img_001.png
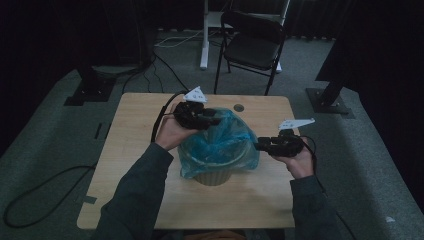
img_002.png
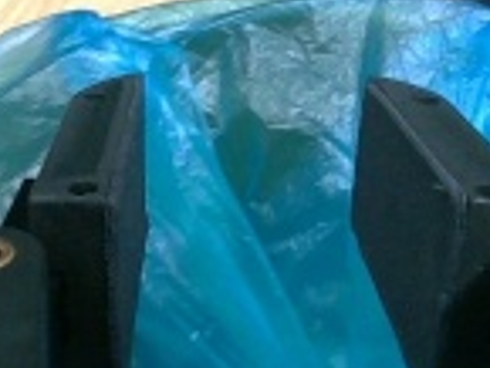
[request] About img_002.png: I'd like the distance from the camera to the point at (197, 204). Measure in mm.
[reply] Approximately 161 mm
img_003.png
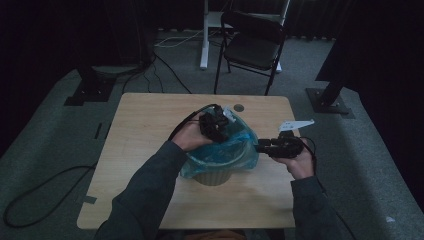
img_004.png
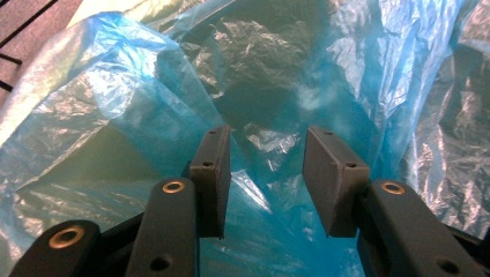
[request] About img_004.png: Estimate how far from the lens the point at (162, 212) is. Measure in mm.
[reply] Approximately 60 mm
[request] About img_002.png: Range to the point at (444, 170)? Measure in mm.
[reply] Approximately 82 mm
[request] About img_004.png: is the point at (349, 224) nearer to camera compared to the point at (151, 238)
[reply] No
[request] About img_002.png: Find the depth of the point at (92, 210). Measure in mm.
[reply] Approximately 75 mm
